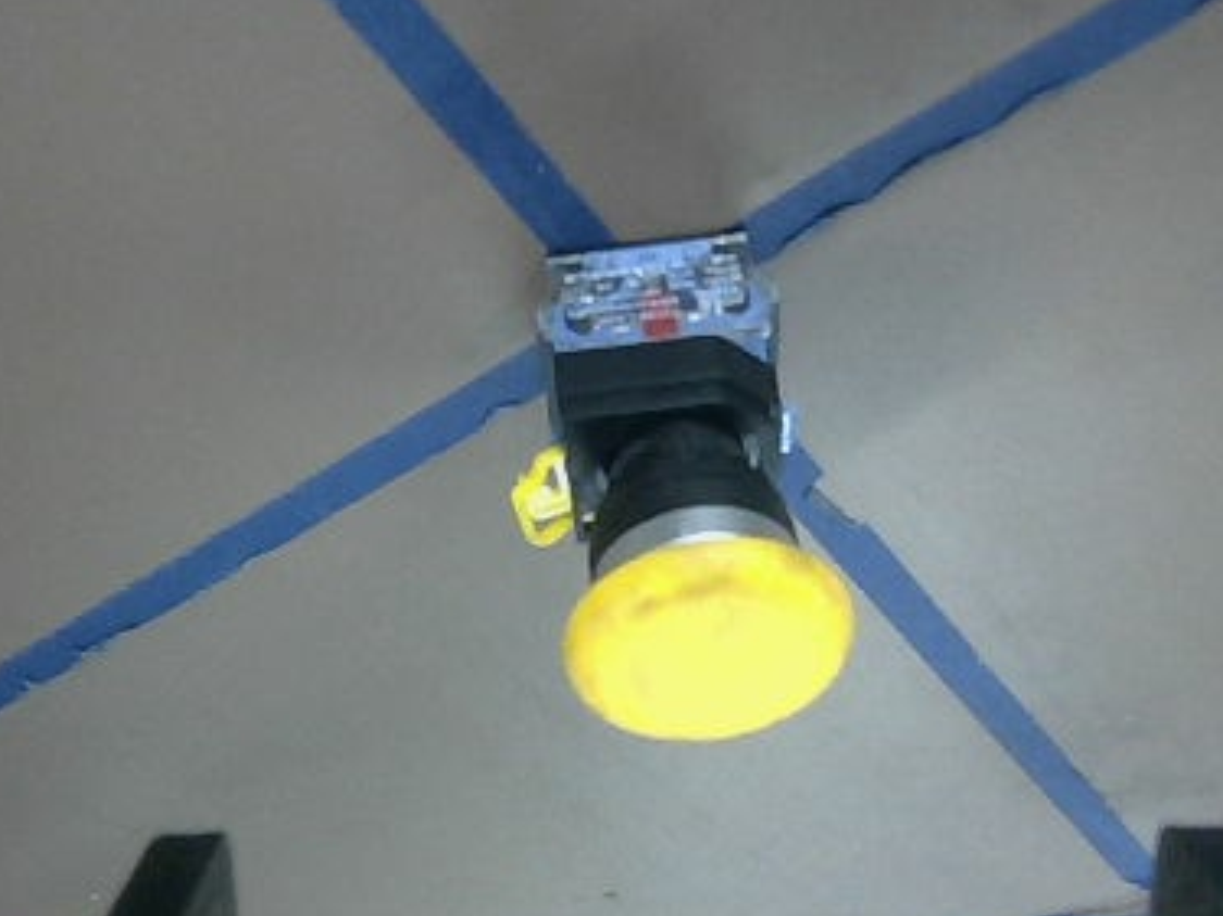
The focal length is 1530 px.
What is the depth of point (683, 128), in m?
0.227
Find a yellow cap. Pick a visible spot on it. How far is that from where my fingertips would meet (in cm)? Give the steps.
Where the fingertips would meet: pixel (687, 851), depth ≈ 15.9 cm
Yellow cap: pixel (706, 640), depth ≈ 19.7 cm
Ahead = object depth - fingertip depth = 19.7 - 15.9 = 3.8 cm
Right of the fingertips ≈ 0.5 cm
Down from the fingertips ≈ -1.8 cm
Total distance = sqrt(ahead^2 + right^2 + down^2) = sqrt(3.8^2 + 0.5^2 + (-1.8)^2) = 4.2 cm
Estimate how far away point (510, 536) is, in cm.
28.7
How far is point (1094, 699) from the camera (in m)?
0.337
